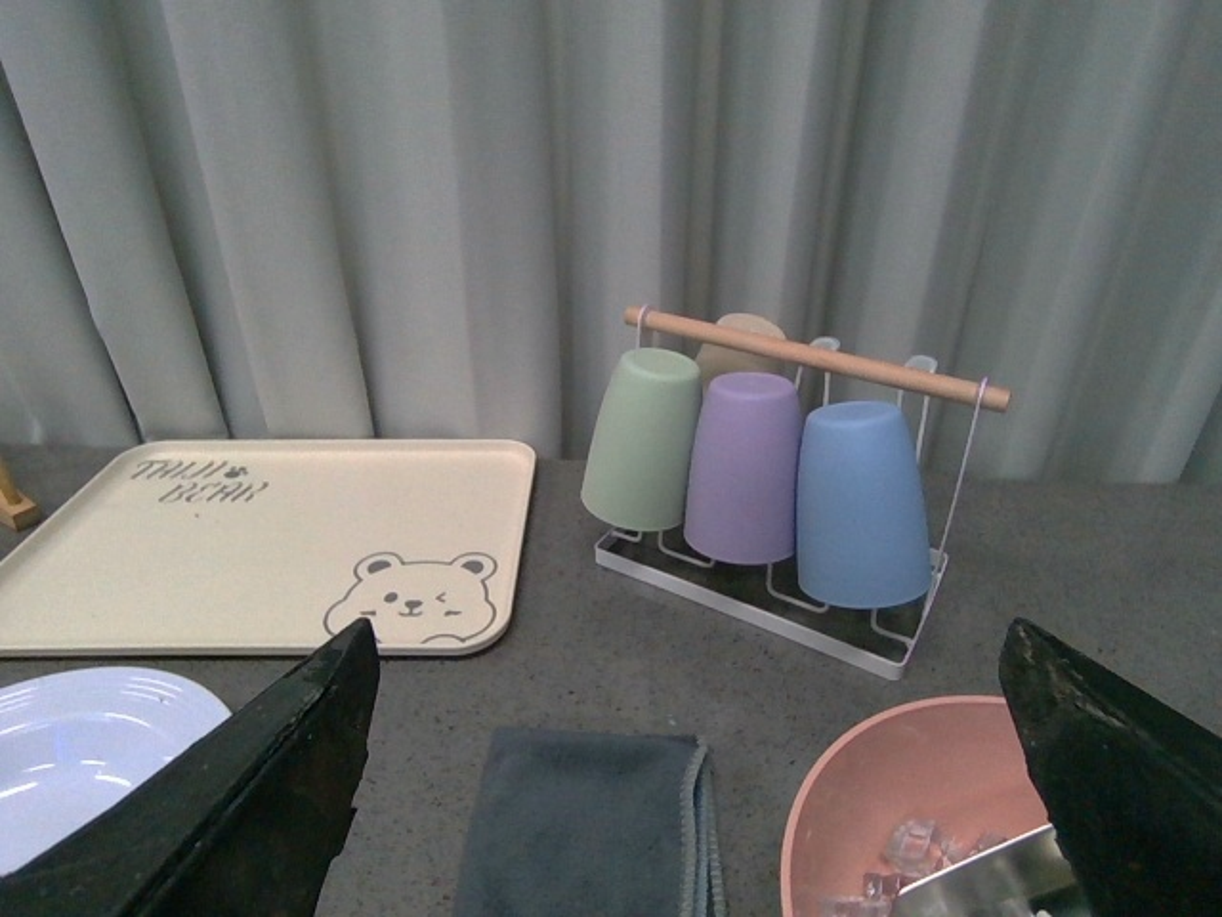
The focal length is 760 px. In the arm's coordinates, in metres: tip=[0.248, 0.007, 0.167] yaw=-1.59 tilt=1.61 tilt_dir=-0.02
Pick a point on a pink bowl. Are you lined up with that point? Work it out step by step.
Pink bowl: at (917, 812)
Going straight down, the gripper lands: below the image
Error right in the image ≈ 0.125 m
Error up in the image ≈ 0.151 m
Image right, in the arm's axes = (cos(yaw), sin(yaw)) = (cos(-1.59), sin(-1.59)) = (-0.019, -1.000)
Image up, in the arm's axes = (-sin(yaw), cos(yaw)) = (1.000, -0.019)
Move = error right × image right + error up × image up = 0.125 × (-0.019, -1.000) + 0.151 × (1.000, -0.019) = (0.149, -0.128) m
Goal = tip + move = (0.248, 0.007) + (0.149, -0.128) = (0.397, -0.121) m
Distance to move = √(0.149² + (-0.128)²) = 0.196 m
Lined up (within 0.02 m)? 0.196 ≥ 0.02, so no
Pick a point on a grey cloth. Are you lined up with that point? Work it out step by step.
Grey cloth: at (583, 824)
Going straight down, the gripper lands: below the image
Error right in the image ≈ -0.027 m
Error up in the image ≈ 0.173 m
Image right, in the arm's axes = (cos(yaw), sin(yaw)) = (cos(-1.59), sin(-1.59)) = (-0.019, -1.000)
Image up, in the arm's axes = (-sin(yaw), cos(yaw)) = (1.000, -0.019)
Move = error right × image right + error up × image up = -0.027 × (-0.019, -1.000) + 0.173 × (1.000, -0.019) = (0.174, 0.024) m
Goal = tip + move = (0.248, 0.007) + (0.174, 0.024) = (0.422, 0.031) m
Distance to move = √(0.174² + 0.024²) = 0.176 m
Lined up (within 0.02 m)? 0.176 ≥ 0.02, so no
